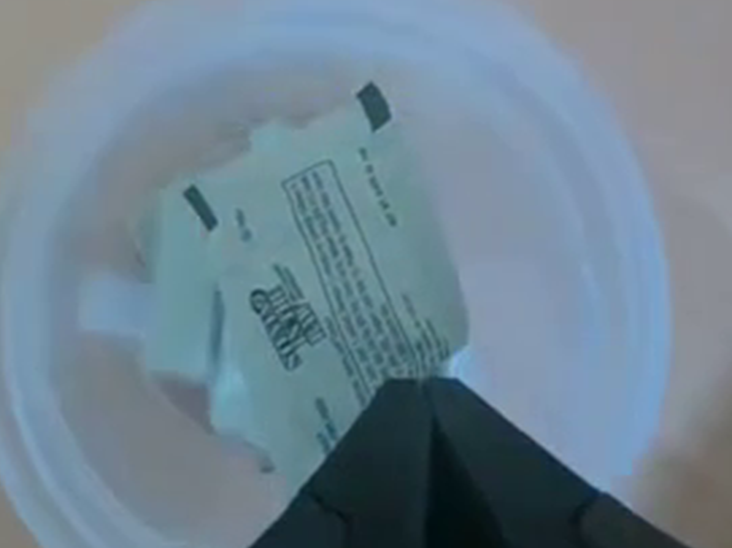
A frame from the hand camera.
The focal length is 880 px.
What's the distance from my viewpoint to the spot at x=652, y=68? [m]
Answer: Looks like 0.200 meters.
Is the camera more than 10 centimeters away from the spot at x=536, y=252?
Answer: yes
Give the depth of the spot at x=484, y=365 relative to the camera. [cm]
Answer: I'd estimate 19.5 centimeters.
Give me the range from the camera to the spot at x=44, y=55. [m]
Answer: Somewhere near 0.170 meters.
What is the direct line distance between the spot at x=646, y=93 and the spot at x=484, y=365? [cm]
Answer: Roughly 7.2 centimeters in a straight line.
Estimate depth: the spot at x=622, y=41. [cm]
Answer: The spot at x=622, y=41 sits about 19.9 centimeters away.
